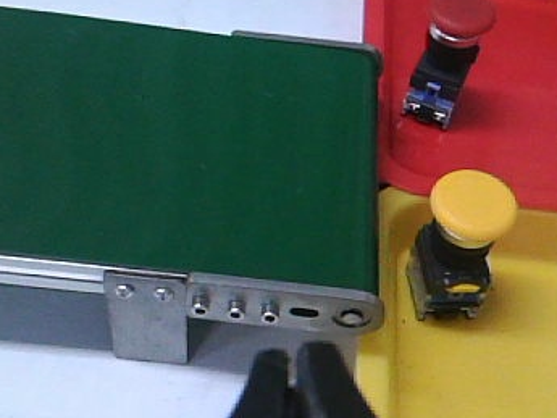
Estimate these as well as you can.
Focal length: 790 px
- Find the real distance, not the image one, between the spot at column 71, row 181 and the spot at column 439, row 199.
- Estimated: 6.3 in.
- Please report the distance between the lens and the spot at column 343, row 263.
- Approximately 12.9 in.
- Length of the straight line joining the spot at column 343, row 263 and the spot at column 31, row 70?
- Looks like 7.0 in.
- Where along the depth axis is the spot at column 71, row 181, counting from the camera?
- About 13.5 in.
